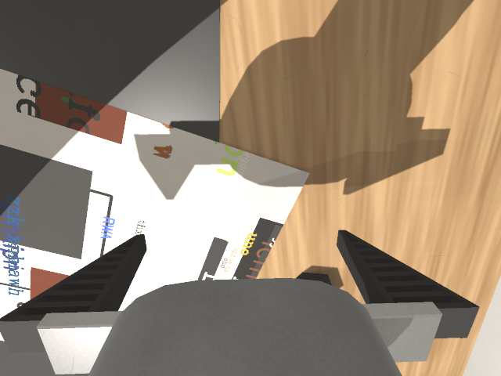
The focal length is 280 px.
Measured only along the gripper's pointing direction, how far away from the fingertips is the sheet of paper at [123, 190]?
Roughly 2.8 centimeters ahead of the tips.

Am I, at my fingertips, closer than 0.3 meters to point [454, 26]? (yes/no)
Yes.

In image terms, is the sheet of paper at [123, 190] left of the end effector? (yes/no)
Yes.

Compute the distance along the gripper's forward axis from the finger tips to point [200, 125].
2.5 centimeters forward.

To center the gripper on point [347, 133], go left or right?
Looks like right.

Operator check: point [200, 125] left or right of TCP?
Confirmed: left.

